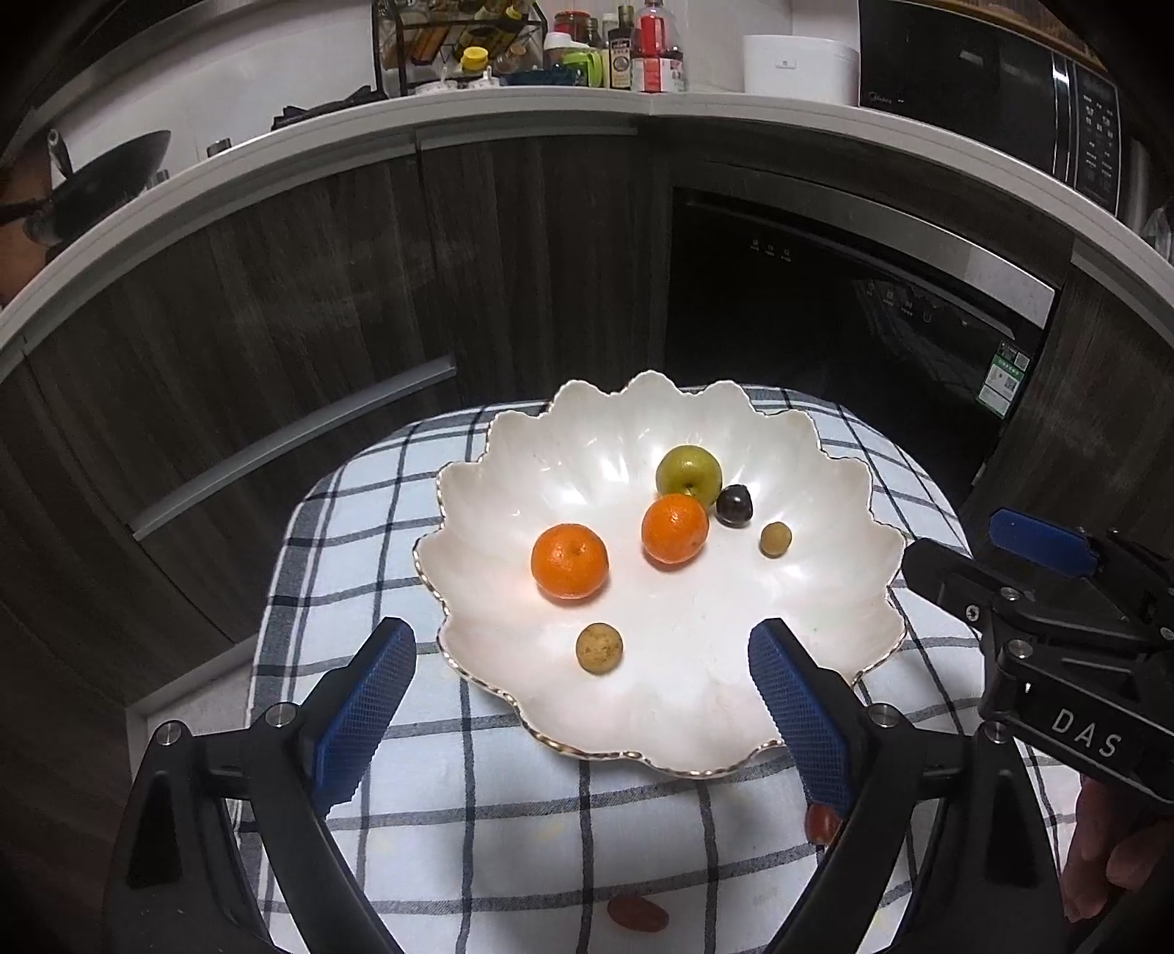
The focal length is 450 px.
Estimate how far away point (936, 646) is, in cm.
22.9
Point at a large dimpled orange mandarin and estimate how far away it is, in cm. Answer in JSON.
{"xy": [569, 558], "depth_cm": 25.6}
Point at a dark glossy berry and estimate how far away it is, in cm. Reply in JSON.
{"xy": [735, 508], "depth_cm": 30.2}
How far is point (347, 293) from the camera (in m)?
0.47
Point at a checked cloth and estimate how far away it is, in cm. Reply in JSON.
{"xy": [483, 842], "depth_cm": 17.7}
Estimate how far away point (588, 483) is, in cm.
33.4
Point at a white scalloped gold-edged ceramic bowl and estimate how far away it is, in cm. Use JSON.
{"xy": [682, 707], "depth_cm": 22.2}
